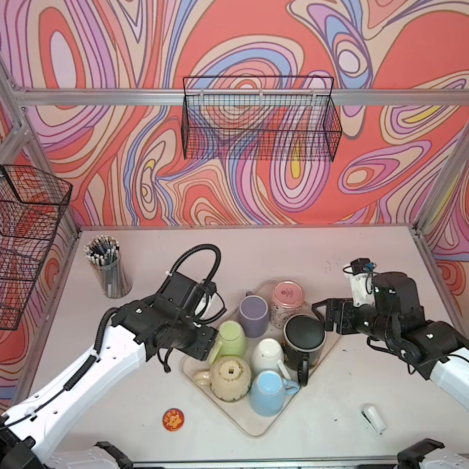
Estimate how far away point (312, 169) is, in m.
1.114
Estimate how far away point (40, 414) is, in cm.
42.4
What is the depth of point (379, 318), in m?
0.645
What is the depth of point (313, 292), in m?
1.065
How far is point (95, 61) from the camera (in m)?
0.866
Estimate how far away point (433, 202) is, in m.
1.175
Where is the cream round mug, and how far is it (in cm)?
(229, 378), 80.5 cm
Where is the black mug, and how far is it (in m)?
(302, 345), 0.826 m
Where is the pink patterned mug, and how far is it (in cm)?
(286, 296), 91.9 cm
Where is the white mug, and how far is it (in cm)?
(268, 354), 82.2 cm
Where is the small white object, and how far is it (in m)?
(369, 412), 0.819 m
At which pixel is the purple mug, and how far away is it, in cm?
(253, 310), 92.9 cm
